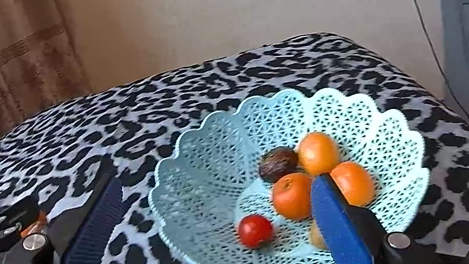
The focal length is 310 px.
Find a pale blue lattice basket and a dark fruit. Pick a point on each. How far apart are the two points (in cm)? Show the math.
Pale blue lattice basket: at (210, 183), depth: about 28.7 cm
Dark fruit: at (278, 162), depth: about 27.1 cm
Gap across the image: about 6.4 cm
Depth gap = 28.7 - 27.1 = 1.6 cm
Distance = sqrt(gap across the image^2 + depth gap^2) = sqrt(6.4^2 + 1.6^2) = 6.6 cm
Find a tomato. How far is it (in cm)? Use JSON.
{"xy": [255, 229], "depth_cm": 21.7}
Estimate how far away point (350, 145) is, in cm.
27.8
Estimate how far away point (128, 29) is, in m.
1.34
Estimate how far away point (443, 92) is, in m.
1.23
